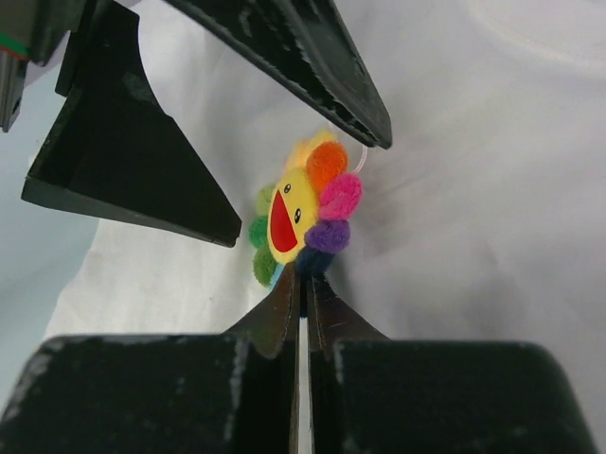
the brooch located at (301, 213) side-to-side offset (centimeters; use signs: + is right): -0.1
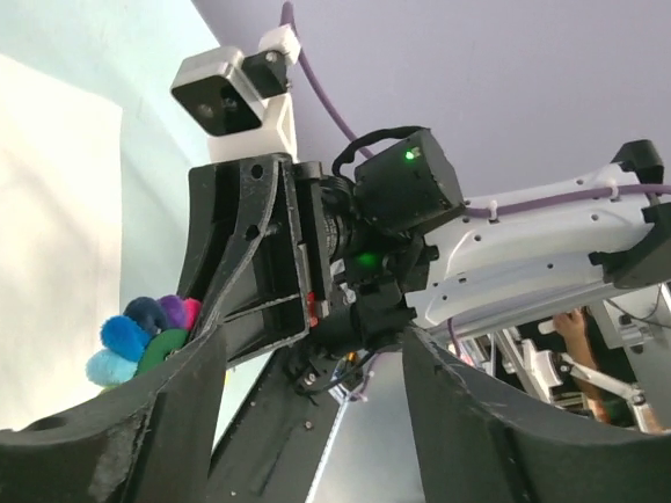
the brooch located at (141, 336) side-to-side offset (centimeters; count right as positive): -7.1
